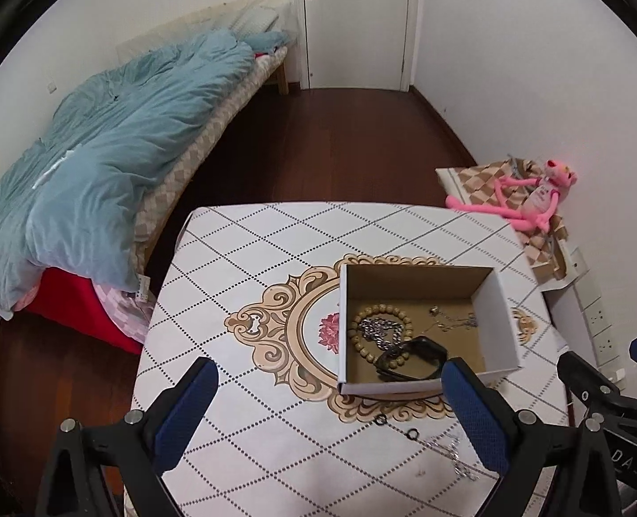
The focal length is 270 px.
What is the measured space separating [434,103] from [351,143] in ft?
2.620

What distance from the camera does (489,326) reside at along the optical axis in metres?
0.259

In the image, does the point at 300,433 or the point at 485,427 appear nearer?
the point at 485,427

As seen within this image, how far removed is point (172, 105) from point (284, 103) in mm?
1499

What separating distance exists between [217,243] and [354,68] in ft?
7.124

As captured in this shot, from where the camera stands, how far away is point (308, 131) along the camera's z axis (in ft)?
4.862

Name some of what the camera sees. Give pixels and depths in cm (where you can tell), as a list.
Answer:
- thin necklace [452,320]
- pink plush toy [535,196]: 61.9 cm
- patterned table [281,254]: 37.1 cm
- silver chain [452,455]
- black watch [415,356]: 27.2 cm
- open cardboard box [499,315]: 24.1 cm

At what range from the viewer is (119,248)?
13.52 inches

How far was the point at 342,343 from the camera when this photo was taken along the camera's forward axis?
0.717 ft

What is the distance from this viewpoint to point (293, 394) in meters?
0.258

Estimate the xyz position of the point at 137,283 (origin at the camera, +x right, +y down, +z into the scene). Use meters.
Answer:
(-0.318, 0.038, 0.400)

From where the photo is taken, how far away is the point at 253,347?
0.291 m

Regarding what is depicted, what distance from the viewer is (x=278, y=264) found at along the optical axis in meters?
0.360

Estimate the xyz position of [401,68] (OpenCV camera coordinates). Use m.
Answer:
(0.668, -1.604, 1.797)

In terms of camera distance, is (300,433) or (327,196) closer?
(300,433)

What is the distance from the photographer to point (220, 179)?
1231mm

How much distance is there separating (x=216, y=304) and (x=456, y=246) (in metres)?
0.346

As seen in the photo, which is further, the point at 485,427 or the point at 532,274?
the point at 532,274
